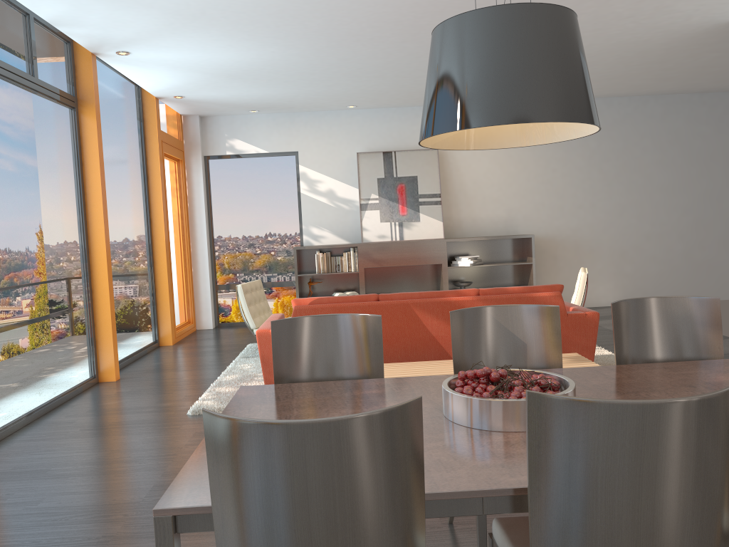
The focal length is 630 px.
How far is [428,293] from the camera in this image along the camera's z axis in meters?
4.78

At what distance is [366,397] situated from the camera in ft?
7.68

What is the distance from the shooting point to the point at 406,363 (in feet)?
15.0

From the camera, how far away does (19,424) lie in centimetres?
467

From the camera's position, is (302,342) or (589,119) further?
(302,342)

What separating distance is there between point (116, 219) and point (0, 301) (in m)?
2.47

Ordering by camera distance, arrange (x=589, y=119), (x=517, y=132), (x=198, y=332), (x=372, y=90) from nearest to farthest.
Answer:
(x=589, y=119), (x=517, y=132), (x=372, y=90), (x=198, y=332)

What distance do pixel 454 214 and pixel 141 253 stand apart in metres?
4.51

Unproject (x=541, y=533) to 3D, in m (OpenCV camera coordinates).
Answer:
(0.39, 0.58, 1.39)

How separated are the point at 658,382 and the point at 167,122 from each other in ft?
25.9

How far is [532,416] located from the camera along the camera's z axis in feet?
4.46

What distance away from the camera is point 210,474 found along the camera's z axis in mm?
1363

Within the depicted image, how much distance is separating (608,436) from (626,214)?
9.08m

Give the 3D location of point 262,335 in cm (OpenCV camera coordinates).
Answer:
(-76, 50, 471)

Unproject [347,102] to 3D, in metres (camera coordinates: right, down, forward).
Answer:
(-0.24, -2.32, 8.89)

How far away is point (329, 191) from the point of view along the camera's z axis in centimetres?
945

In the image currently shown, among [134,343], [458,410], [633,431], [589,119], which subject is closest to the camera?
[633,431]

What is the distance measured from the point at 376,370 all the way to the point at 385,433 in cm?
144

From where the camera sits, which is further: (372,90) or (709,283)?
(709,283)

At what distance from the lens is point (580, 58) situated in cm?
185

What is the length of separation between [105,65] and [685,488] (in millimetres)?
7047

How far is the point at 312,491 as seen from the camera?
1.25 metres
